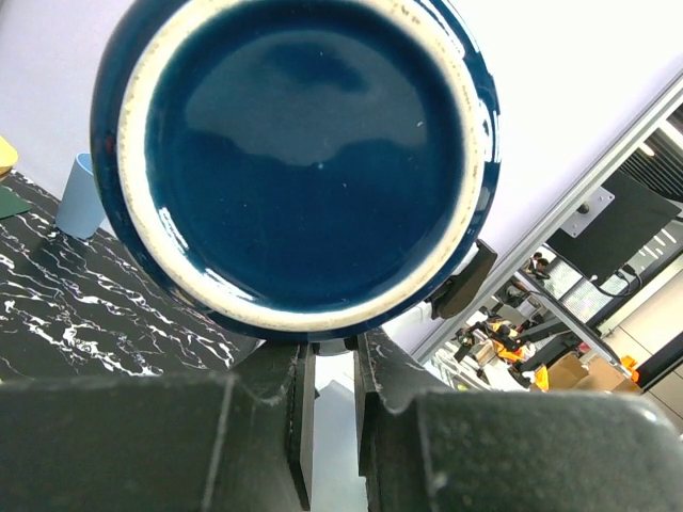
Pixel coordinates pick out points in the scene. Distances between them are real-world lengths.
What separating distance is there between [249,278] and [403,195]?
4.0 cm

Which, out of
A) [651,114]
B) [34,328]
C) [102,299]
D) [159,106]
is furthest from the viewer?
[651,114]

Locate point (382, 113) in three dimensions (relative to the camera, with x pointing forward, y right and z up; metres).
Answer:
(0.087, 0.008, 0.031)

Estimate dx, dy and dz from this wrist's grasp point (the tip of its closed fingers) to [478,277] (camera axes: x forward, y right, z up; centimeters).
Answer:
(40.6, 18.3, -0.5)

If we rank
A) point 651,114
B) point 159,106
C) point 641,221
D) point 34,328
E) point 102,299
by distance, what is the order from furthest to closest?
point 641,221, point 651,114, point 102,299, point 34,328, point 159,106

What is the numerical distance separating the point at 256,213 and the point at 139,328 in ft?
2.045

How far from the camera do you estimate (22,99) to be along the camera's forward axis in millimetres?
768

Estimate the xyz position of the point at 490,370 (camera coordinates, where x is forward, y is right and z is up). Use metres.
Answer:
(1.440, 0.512, -0.385)

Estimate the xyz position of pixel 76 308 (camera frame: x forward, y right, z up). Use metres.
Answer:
(0.585, -0.379, -0.069)

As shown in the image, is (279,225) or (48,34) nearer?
(279,225)

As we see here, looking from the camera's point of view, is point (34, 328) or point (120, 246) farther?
point (120, 246)

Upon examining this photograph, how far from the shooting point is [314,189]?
92 mm

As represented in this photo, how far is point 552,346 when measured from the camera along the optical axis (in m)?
1.369

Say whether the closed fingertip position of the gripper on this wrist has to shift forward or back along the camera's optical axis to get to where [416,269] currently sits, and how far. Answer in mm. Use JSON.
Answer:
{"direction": "back", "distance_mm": 54}

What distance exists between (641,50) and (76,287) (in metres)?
0.974

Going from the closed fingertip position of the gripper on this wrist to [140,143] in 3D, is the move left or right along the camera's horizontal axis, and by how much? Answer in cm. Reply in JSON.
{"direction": "left", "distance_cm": 3.7}

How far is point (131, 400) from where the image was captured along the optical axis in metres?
0.033

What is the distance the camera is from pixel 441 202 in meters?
0.094

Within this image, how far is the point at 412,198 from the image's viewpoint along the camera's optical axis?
0.094 metres

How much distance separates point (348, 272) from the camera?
0.097 meters

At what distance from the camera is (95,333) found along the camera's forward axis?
573 mm

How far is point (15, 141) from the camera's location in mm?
793

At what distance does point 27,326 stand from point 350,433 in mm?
529

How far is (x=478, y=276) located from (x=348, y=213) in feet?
1.622

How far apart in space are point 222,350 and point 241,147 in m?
0.676

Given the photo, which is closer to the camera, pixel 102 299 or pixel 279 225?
pixel 279 225

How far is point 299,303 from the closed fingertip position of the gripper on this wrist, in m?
0.054
